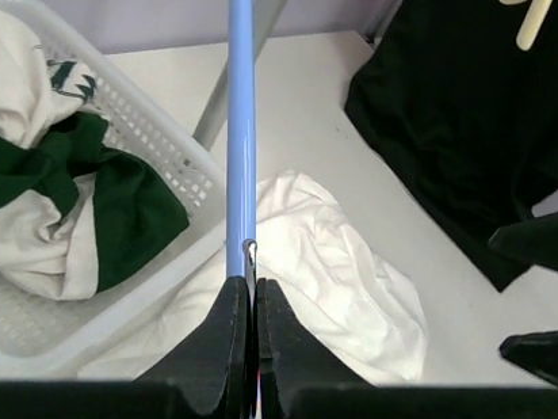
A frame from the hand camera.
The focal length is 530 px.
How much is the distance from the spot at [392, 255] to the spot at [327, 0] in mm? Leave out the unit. 460
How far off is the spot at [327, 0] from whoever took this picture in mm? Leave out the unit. 884
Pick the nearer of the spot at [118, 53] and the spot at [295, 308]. spot at [295, 308]
